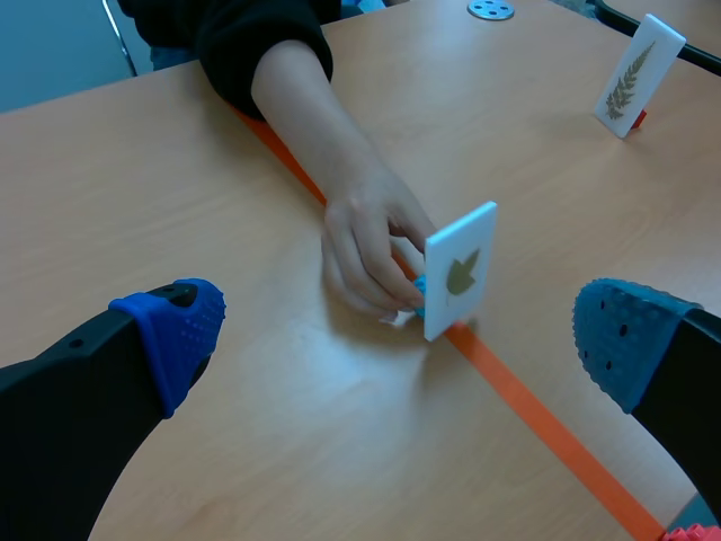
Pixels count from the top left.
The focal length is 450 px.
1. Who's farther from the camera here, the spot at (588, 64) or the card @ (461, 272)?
the spot at (588, 64)
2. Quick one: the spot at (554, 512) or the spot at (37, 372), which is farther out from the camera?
the spot at (554, 512)
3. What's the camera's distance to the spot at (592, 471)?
approximately 28.3 cm
